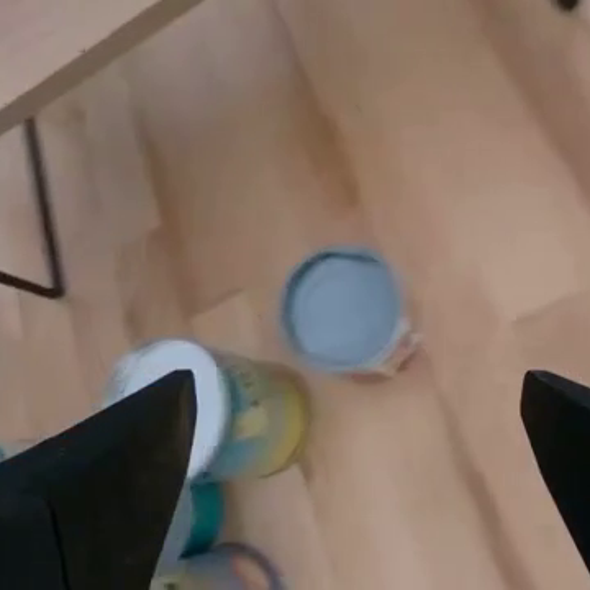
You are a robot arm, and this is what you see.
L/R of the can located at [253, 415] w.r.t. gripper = left
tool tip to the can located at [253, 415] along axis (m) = 0.12
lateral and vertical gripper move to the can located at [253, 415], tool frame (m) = left 0.04, down 0.08
